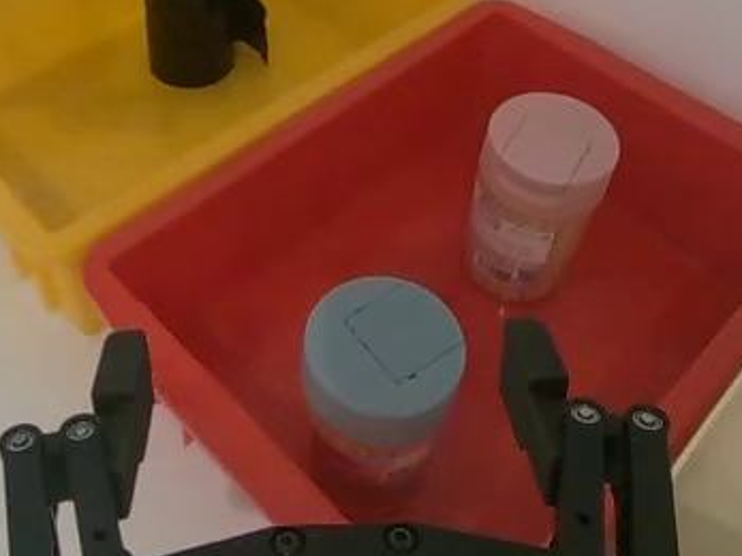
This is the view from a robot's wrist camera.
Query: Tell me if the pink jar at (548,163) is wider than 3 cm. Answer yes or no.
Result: yes
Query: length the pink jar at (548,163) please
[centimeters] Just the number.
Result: 8.8
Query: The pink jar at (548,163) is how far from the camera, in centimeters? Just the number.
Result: 30.9
